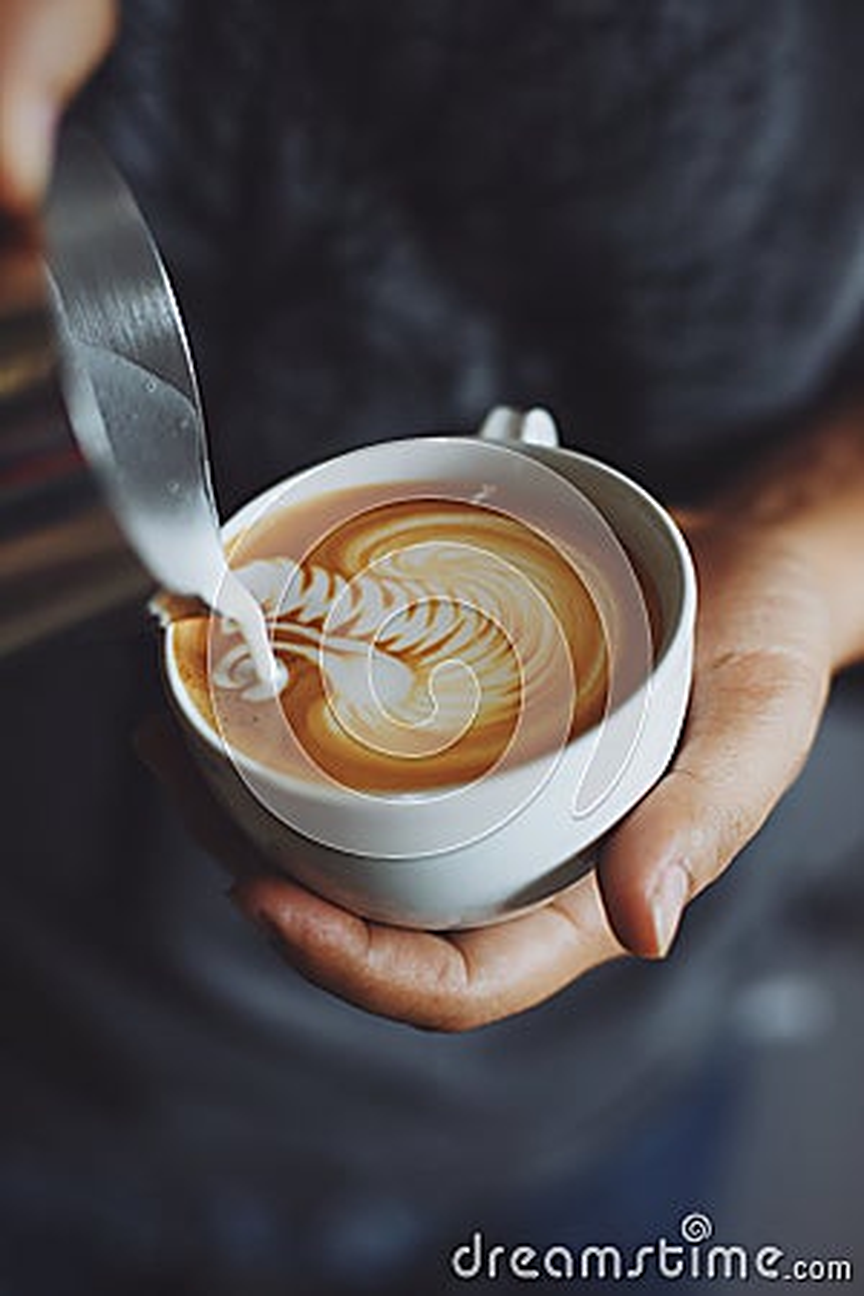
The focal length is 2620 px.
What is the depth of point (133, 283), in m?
0.53
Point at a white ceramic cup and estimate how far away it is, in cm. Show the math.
Position in the image: (516, 802)
Endpoints: (355, 911), (620, 473)
Apparent span = √((620 − 355)² + (911 − 473)²) = 512 px
Real span ≈ 10.1 cm
Distance = focal length × real span / apparent span = 2620 × 10.1 / 512 = 51.7 cm
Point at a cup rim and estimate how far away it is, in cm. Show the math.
Position in the image: (508, 773)
Endpoints: (185, 721), (675, 525)
Apparent span = √((675 − 185)² + (721 − 525)²) = 528 px
Real span ≈ 10.2 cm
Distance = focal length × real span / apparent span = 2620 × 10.2 / 528 = 50.6 cm
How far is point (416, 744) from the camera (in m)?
0.53
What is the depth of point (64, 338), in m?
0.52
